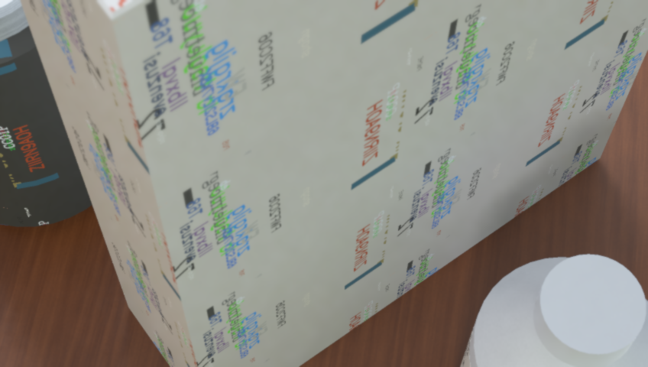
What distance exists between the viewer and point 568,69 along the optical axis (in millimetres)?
424

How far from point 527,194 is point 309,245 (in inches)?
5.42

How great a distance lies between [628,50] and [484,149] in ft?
0.203

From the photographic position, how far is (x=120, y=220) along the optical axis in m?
0.385

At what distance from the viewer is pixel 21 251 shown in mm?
517

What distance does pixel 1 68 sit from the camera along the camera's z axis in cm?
41.2

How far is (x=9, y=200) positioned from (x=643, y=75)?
10.24 inches

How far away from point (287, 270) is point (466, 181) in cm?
7.8

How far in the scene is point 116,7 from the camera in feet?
0.786

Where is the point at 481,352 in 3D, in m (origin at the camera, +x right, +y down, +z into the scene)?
(0.048, 0.052, 0.409)

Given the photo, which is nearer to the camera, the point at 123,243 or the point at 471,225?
the point at 123,243

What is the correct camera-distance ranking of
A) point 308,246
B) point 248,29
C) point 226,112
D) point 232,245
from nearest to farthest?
point 248,29 < point 226,112 < point 232,245 < point 308,246

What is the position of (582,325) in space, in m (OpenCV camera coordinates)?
(0.073, 0.040, 0.376)

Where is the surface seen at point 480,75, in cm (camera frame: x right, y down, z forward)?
(4.4, -3.1, 37.8)

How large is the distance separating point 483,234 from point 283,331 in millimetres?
103

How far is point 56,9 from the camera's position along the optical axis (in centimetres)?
28.2

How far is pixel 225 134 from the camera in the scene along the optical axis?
305mm

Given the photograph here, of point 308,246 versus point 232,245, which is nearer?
point 232,245

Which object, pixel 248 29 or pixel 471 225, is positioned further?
pixel 471 225

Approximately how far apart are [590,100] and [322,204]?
131 mm

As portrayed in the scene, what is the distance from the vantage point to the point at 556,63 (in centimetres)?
41.1

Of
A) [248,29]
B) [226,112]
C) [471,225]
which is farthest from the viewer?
[471,225]

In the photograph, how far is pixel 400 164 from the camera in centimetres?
39.4
